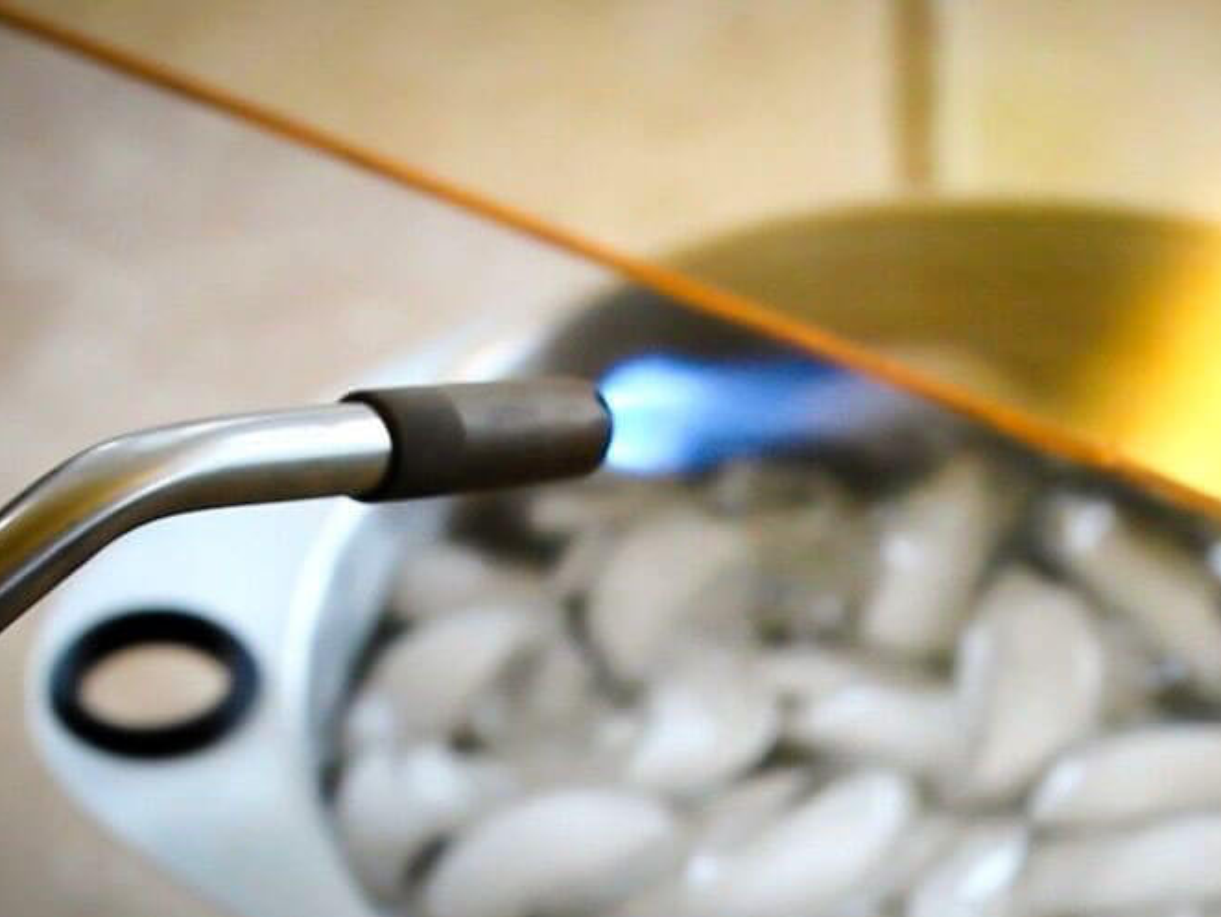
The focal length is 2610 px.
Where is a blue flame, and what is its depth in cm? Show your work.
Pixel: (731, 410)
Edge pixels: (613, 417), (897, 395)
Span in the image = √((897 - 613)² + (417 - 395)²) = 285 px
Real span ≈ 4.5 cm
Distance from the camera = focal length · real span / span in the image = 2610 · 4.5 / 285 = 41.2 cm
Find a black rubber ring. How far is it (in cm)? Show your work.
Pixel: (154, 635)
Edge pixels: (50, 689), (257, 678)
Span in the image = √((257 - 50)² + (689 - 678)²) = 207 px
Real span ≈ 2.7 cm
Distance from the camera = focal length · real span / span in the image = 2610 · 2.7 / 207 = 34.0 cm
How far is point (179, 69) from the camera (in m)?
0.458
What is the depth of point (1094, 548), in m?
0.399
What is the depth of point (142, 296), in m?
0.412
